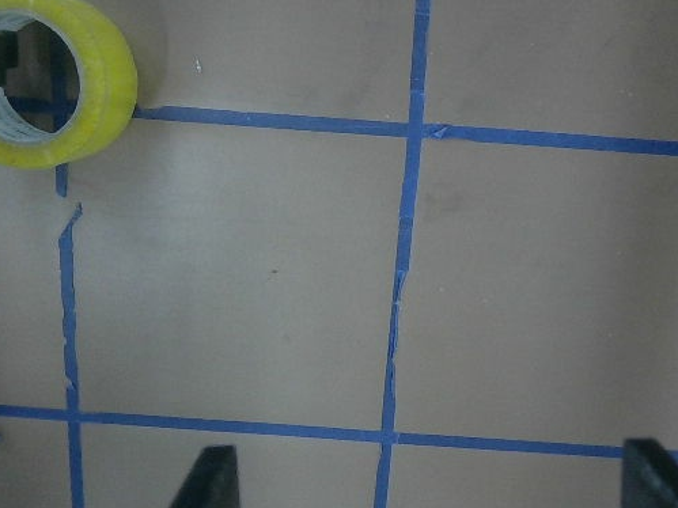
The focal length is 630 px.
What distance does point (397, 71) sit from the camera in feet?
1.377

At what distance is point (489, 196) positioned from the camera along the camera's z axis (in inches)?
17.33

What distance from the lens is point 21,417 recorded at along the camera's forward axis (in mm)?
516

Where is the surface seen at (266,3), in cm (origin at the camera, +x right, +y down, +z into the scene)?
(-4.7, -16.5, 41.4)

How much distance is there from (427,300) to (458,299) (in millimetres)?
23

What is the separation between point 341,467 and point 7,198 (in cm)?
32.1

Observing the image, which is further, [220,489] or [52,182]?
[52,182]

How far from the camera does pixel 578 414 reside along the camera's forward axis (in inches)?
19.07

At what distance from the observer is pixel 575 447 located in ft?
1.615

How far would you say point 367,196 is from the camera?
446mm

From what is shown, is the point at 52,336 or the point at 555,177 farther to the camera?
the point at 52,336

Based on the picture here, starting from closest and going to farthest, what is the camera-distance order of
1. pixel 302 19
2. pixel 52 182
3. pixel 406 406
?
1. pixel 302 19
2. pixel 52 182
3. pixel 406 406

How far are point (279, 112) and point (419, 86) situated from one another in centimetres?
9.7

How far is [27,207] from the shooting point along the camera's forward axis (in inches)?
18.36

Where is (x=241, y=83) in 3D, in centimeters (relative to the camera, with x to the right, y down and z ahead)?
(-6.6, -11.6, 43.0)

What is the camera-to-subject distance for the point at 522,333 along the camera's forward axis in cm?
46.8

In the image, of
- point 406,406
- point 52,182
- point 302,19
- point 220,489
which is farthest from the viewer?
point 406,406

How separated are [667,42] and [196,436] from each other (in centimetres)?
44.9

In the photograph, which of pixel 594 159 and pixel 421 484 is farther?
pixel 421 484

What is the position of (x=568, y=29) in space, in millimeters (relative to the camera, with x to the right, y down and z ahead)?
(152, -149, 405)

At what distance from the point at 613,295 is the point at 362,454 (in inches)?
9.01

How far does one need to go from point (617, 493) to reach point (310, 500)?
0.247 meters

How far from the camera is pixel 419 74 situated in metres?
0.420
